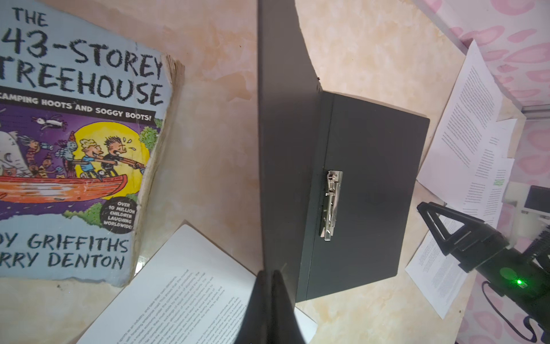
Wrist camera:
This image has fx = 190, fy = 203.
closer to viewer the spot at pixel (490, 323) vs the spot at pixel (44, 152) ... spot at pixel (44, 152)
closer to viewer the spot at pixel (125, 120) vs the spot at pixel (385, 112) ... spot at pixel (125, 120)
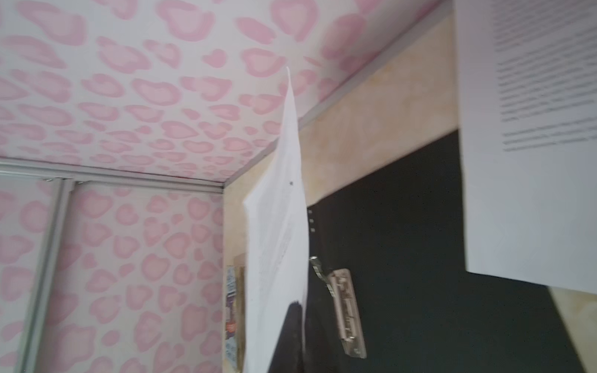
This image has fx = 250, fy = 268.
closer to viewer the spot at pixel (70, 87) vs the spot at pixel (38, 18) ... spot at pixel (38, 18)
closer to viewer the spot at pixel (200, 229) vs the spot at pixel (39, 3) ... spot at pixel (39, 3)
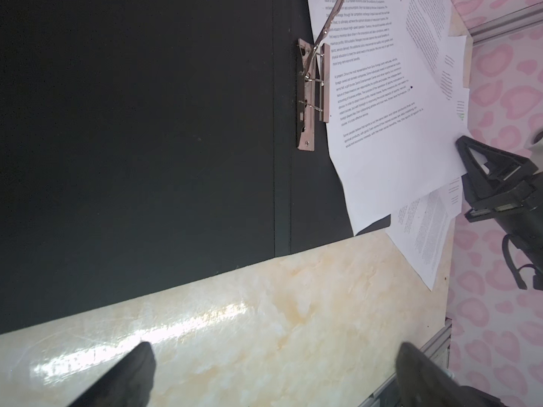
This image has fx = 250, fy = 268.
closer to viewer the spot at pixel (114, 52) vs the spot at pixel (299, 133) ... spot at pixel (114, 52)
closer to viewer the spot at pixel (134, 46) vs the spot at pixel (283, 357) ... spot at pixel (134, 46)
